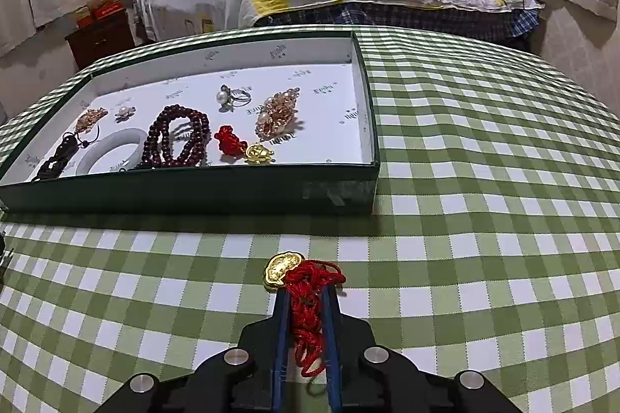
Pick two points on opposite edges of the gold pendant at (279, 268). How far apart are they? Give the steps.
Physical size ≈ 2.1 cm
Endpoints: (265, 286), (293, 252)
Size in the image = √((293 − 265)² + (286 − 252)²) = 44 px
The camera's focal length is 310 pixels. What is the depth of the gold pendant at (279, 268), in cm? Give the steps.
Depth = focal length × physical size ÷ size in the image = 310 × 2.1 ÷ 44 = 14.8 cm
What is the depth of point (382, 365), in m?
0.067
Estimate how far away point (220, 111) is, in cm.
23.9
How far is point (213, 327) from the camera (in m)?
0.126
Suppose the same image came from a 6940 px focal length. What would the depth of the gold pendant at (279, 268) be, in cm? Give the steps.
Depth = focal length × physical size ÷ size in the image = 6940 × 2.1 ÷ 44 = 331.2 cm
